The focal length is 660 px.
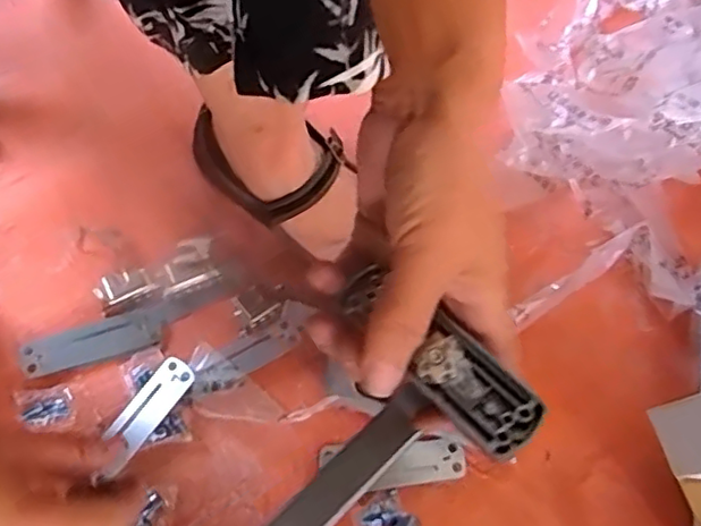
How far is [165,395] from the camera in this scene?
1.491 ft

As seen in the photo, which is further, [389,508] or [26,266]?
[26,266]

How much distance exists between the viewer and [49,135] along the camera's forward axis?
56.7 cm

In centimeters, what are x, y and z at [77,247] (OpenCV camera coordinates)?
(-20.9, -1.2, 51.0)

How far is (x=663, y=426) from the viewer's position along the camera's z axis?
1.273 feet

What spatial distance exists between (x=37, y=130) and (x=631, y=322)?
1.665 feet

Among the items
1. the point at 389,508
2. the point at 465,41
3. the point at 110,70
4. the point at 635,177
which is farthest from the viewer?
the point at 110,70

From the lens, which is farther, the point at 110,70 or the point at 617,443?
the point at 110,70

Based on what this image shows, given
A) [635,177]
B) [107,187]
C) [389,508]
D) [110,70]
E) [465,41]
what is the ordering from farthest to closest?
[110,70], [107,187], [635,177], [389,508], [465,41]

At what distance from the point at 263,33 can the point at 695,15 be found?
50.8 cm

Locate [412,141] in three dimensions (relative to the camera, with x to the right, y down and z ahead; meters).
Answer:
(0.024, -0.047, 0.256)

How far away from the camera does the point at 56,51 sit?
0.616 metres

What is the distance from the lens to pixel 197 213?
523 millimetres

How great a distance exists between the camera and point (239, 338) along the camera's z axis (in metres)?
0.484

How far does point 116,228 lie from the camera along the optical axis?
51.3cm

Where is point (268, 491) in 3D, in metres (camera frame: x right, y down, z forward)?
(-0.054, 0.151, 0.440)

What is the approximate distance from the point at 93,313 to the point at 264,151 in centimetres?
18.8

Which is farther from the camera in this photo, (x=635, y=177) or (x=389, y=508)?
(x=635, y=177)

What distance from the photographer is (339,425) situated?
45.2 centimetres

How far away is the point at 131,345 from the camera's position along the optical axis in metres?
0.479

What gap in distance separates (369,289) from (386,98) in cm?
8.3

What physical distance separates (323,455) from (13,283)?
0.266 meters

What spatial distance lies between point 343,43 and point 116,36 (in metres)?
0.502
